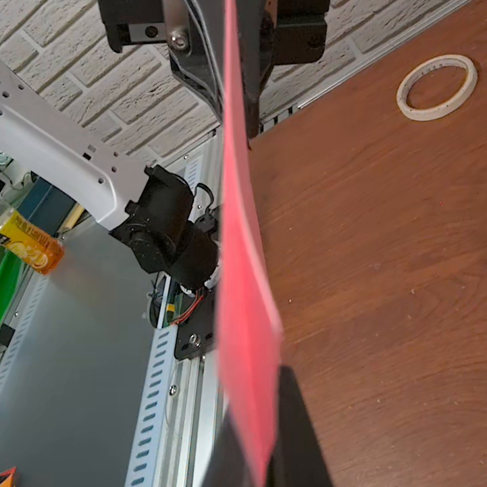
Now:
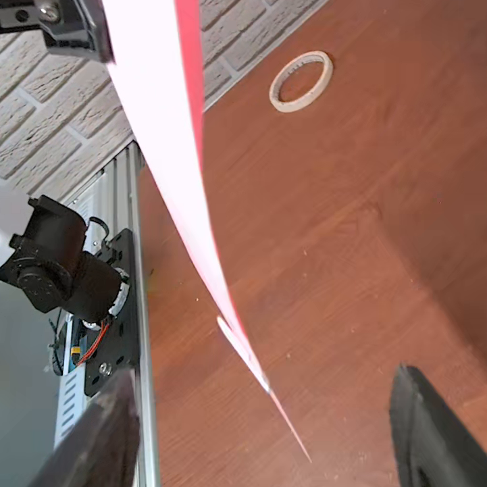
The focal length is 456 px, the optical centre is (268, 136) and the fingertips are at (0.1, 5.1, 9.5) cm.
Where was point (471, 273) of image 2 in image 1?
out of view
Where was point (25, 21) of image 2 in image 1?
[153, 37]
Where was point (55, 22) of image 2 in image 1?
[182, 51]
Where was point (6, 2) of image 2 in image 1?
[138, 20]
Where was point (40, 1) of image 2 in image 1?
[170, 26]
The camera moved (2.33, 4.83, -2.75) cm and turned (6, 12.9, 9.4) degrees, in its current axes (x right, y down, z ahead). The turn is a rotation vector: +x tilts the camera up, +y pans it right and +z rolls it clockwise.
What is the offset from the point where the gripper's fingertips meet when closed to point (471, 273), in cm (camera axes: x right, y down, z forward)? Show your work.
Match in image 1: out of view, so can't triangulate
Estimated depth ≈ 31.9 cm
Right of the camera ≈ 14.2 cm
Down from the camera ≈ 8.9 cm
Offset = (right, down, depth) - fingertips = (14.2, 8.9, 31.9) - (0.1, 5.1, 9.5) = (14.1, 3.8, 22.4) cm
Between the fingers? no
